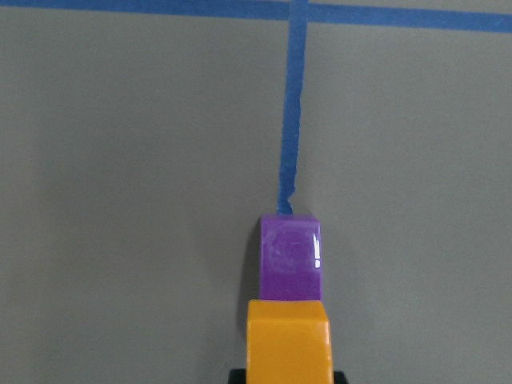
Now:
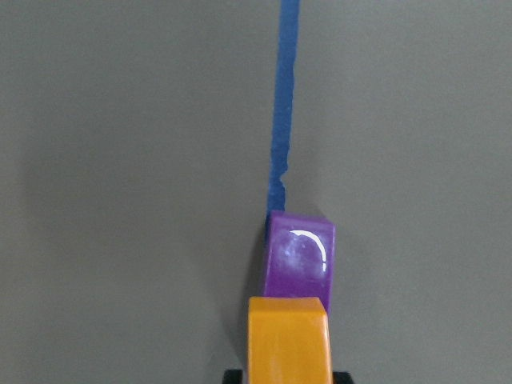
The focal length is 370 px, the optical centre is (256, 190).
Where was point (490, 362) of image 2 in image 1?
[483, 360]
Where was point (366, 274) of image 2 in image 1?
[358, 271]
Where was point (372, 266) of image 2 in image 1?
[364, 264]
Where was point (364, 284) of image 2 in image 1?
[356, 281]
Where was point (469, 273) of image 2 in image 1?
[461, 271]
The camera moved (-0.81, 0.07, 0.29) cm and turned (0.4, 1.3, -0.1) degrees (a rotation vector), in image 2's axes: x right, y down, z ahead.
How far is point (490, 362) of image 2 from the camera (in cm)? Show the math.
In image 1: (483, 360)
Lens distortion: small
Without the rotation = (483, 360) rotated by (-0.4, -1.3, 0.1) degrees = (472, 361)
Disparity in x = 472 - 490 = -18 px
Pixels from centre = 472 - 256 = 216 px
Depth = (focal length * move right - pixels from centre * move ahead) / disparity = (370 * (-0.81) - 216 * 0.29) / (-18) = (-299.7 - 62.64) / (-18) = -362.34 / (-18) = 20.1 cm
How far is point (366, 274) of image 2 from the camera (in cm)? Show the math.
In image 1: (358, 271)
Lens distortion: small
Without the rotation = (358, 271) rotated by (-0.4, -1.3, 0.1) degrees = (349, 273)
Disparity in x = 349 - 366 = -17 px
Pixels from centre = 349 - 256 = 93 px
Depth = (focal length * move right - pixels from centre * move ahead) / disparity = (370 * (-0.81) - 93 * 0.29) / (-17) = (-299.7 - 26.97) / (-17) = -326.67 / (-17) = 19.2 cm
